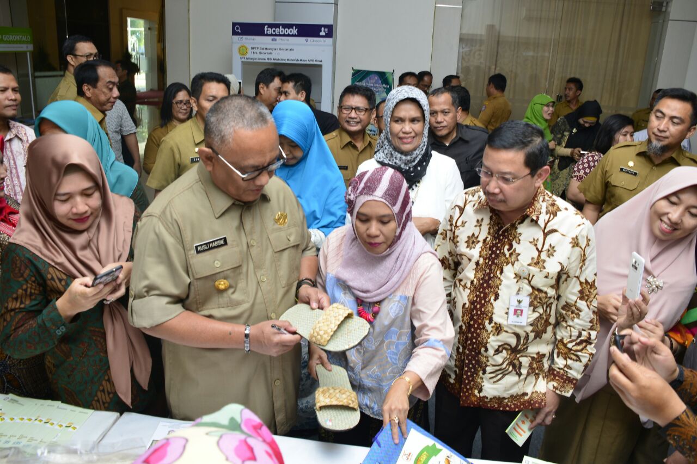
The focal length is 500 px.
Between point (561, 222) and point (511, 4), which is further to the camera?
point (511, 4)

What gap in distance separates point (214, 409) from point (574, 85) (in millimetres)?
6954

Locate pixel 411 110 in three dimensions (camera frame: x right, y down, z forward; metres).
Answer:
(0.32, -0.61, 2.54)

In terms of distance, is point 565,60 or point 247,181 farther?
point 565,60

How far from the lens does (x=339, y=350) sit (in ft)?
4.55

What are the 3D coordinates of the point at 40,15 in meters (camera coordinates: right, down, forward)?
(-4.02, -2.83, 6.58)

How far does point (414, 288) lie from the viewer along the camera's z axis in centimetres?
164

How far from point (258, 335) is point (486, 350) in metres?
0.83

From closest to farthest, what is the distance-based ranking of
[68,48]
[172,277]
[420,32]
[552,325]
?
[172,277], [552,325], [68,48], [420,32]

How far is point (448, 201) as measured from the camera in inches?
97.0

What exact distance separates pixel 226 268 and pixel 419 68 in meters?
6.38

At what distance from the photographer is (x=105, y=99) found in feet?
11.6

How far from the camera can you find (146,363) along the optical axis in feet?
5.86

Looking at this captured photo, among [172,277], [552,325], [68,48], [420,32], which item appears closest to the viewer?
[172,277]

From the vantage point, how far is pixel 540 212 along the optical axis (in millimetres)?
1697

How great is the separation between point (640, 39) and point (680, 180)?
24.0 ft

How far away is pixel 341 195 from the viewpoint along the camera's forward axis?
2393 mm

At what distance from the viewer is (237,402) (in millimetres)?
1602

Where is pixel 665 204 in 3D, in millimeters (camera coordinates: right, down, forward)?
(1151, -101, 1830)

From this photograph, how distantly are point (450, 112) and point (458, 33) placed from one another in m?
4.36

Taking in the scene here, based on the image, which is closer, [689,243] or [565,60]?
[689,243]

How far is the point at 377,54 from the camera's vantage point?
7094 millimetres

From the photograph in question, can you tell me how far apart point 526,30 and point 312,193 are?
22.4 ft
